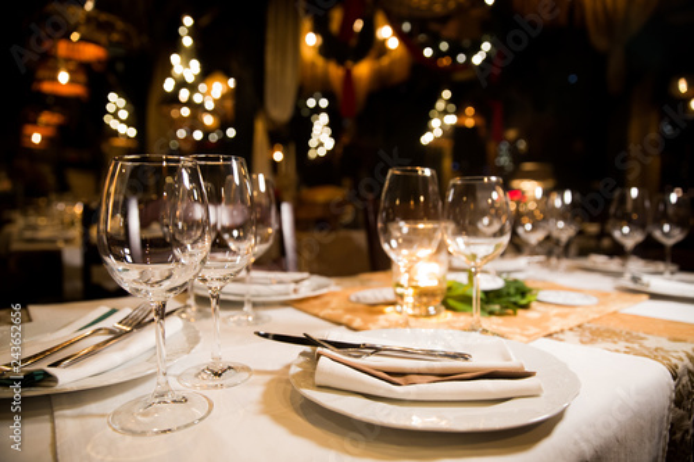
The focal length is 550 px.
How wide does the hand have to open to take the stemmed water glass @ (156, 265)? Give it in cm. Edge to edge, the stemmed water glass @ (156, 265) spans 8.4 centimetres.
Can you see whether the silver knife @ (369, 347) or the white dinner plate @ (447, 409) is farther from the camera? Ranking the silver knife @ (369, 347) and the white dinner plate @ (447, 409) by depth, the farther comes out as the silver knife.
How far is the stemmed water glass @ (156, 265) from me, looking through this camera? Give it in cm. The stemmed water glass @ (156, 265) has a depth from the camera of 48.2 centimetres.
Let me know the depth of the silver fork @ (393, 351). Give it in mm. The camera is separated from the silver fork @ (393, 351) by 527 millimetres.
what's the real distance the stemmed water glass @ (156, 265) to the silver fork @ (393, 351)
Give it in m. Taking depth into account, the stemmed water glass @ (156, 265) and the silver fork @ (393, 351) are 0.232 metres apart.
